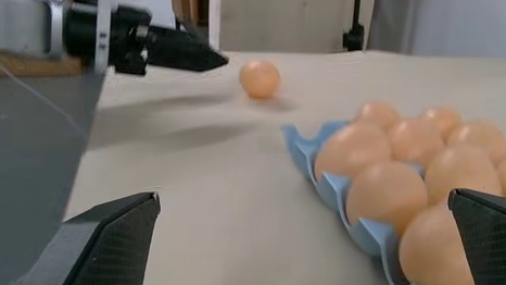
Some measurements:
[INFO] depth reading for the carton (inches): 8
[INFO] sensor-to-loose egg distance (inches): 17
